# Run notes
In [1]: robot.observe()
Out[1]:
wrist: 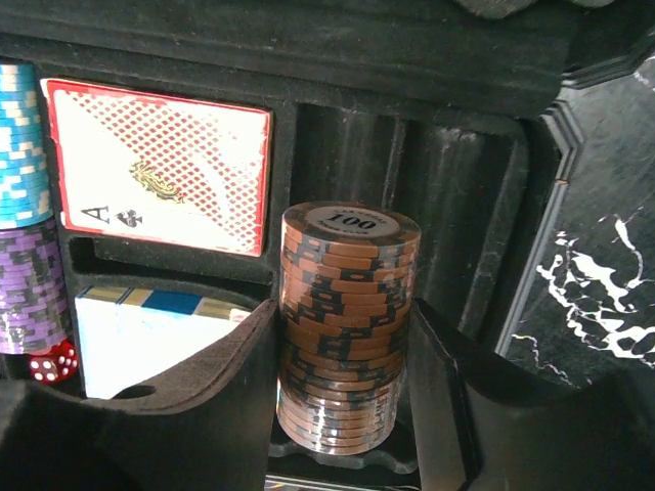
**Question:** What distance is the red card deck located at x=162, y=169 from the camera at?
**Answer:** 19.1 centimetres.

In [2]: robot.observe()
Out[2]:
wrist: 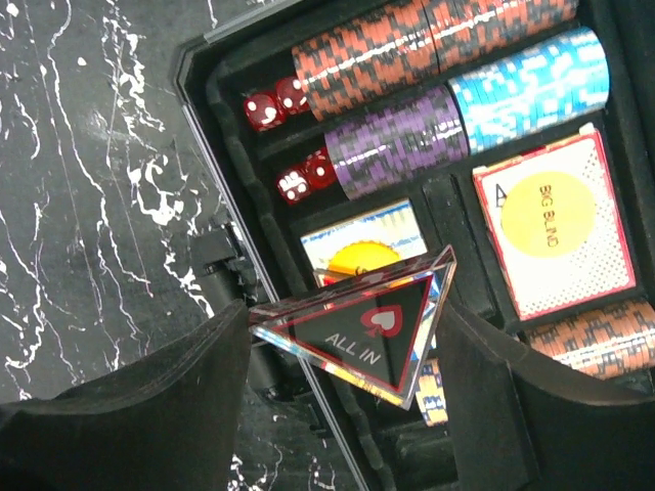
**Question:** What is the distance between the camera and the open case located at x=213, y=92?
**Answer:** 23.3 centimetres.

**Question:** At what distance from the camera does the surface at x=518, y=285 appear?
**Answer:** 24.4 centimetres.

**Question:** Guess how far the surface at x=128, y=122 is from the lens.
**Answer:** 28.6 centimetres.

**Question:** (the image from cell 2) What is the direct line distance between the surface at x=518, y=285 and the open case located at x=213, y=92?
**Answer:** 19.6 centimetres.

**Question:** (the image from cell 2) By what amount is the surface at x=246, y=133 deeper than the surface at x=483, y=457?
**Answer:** 15.1 centimetres.

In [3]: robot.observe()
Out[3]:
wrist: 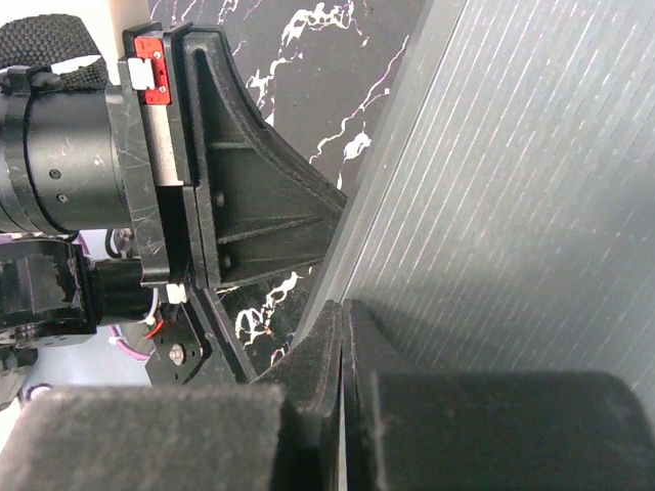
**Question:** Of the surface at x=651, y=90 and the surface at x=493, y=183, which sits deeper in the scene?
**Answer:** The surface at x=493, y=183.

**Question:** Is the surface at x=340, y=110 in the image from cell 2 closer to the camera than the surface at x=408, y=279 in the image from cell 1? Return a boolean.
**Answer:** False

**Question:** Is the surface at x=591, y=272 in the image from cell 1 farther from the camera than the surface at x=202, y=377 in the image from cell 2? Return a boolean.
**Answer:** True

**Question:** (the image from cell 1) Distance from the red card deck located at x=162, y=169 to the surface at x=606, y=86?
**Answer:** 19.6 centimetres.

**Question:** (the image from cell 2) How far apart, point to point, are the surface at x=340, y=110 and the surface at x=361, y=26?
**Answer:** 4.1 centimetres.

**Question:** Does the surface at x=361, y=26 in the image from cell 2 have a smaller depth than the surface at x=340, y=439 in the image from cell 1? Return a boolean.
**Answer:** False

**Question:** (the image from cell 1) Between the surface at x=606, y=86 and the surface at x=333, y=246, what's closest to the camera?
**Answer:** The surface at x=333, y=246.

